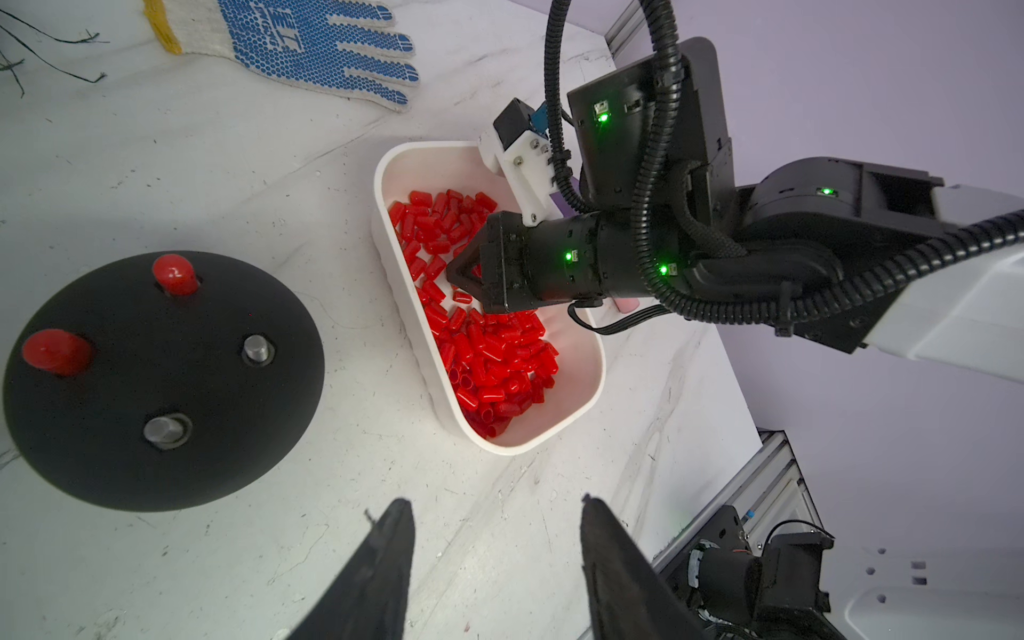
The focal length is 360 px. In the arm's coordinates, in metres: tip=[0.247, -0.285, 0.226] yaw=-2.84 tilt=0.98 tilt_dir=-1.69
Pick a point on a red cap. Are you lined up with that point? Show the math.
Red cap: pixel (172, 270)
Going straight down, the gripper lands at: (356, 490)
Error right in the picture ≈ -0.102 m
Error up in the picture ≈ 0.080 m
Picture right, in the arm's axes = (cos(yaw), sin(yaw)) = (cos(-2.84), sin(-2.84)) = (-0.955, -0.297)
Picture up, in the arm's axes = (-sin(yaw), cos(yaw)) = (0.297, -0.955)
Move = error right · picture right + error up · picture up = -0.102 · (-0.955, -0.297) + 0.080 · (0.297, -0.955) = (0.121, -0.046) m
New position = tip + move = (0.247, -0.285) + (0.121, -0.046) = (0.368, -0.331) m
Length of the move = √(0.121² + (-0.046)²) = 0.129 m
Lined up (within 0.02 m)? 0.129 ≥ 0.02, so no
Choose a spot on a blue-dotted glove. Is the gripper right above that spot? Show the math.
Blue-dotted glove: pixel (318, 45)
Going straight down, the gripper lands at: (356, 490)
Error right in the picture ≈ -0.089 m
Error up in the picture ≈ 0.363 m
Picture right, in the arm's axes = (cos(yaw), sin(yaw)) = (cos(-2.84), sin(-2.84)) = (-0.955, -0.297)
Picture up, in the arm's axes = (-sin(yaw), cos(yaw)) = (0.297, -0.955)
Move = error right · picture right + error up · picture up = -0.089 · (-0.955, -0.297) + 0.363 · (0.297, -0.955) = (0.193, -0.320) m
New position = tip + move = (0.247, -0.285) + (0.193, -0.320) = (0.440, -0.605) m
Length of the move = √(0.193² + (-0.320)²) = 0.374 m
Lined up (within 0.02 m)? 0.374 ≥ 0.02, so no
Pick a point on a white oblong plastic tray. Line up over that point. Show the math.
White oblong plastic tray: pixel (432, 167)
Going straight down, the gripper lands at: (356, 490)
Error right in the picture ≈ 0.020 m
Error up in the picture ≈ 0.250 m
Picture right, in the arm's axes = (cos(yaw), sin(yaw)) = (cos(-2.84), sin(-2.84)) = (-0.955, -0.297)
Picture up, in the arm's axes = (-sin(yaw), cos(yaw)) = (0.297, -0.955)
Move = error right · picture right + error up · picture up = 0.020 · (-0.955, -0.297) + 0.250 · (0.297, -0.955) = (0.055, -0.245) m
New position = tip + move = (0.247, -0.285) + (0.055, -0.245) = (0.302, -0.530) m
Length of the move = √(0.055² + (-0.245)²) = 0.251 m
Lined up already (within 0.02 m)? 0.251 ≥ 0.02, so no
